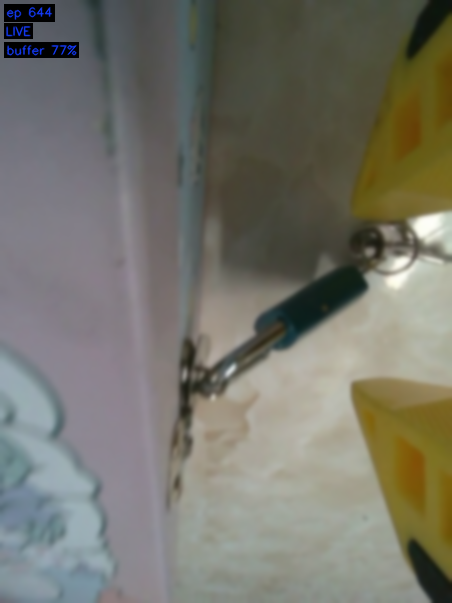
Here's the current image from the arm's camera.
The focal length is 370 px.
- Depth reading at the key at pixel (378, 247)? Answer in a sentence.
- From where the picture was taken, the key at pixel (378, 247) is about 4.2 inches away.
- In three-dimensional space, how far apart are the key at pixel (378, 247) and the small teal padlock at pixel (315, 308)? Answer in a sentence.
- The distance separating the key at pixel (378, 247) and the small teal padlock at pixel (315, 308) is roughly 1.3 inches.
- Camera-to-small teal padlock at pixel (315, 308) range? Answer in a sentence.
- The distance between the lens and the small teal padlock at pixel (315, 308) is 3.6 inches.
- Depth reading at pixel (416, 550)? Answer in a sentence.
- Relative to the camera, pixel (416, 550) sits at a depth of 2.5 inches.
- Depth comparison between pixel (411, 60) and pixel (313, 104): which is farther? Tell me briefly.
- For pixel (411, 60) versus pixel (313, 104), the deeper object is pixel (313, 104).
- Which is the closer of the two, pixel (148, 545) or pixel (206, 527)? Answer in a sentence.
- Of pixel (148, 545) and pixel (206, 527), the lower depth value goes to pixel (148, 545).
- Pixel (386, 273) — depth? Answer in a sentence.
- By my estimate, pixel (386, 273) is 4.5 inches from the camera.
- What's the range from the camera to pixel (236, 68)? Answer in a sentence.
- From where the picture was taken, pixel (236, 68) is about 3.3 inches away.
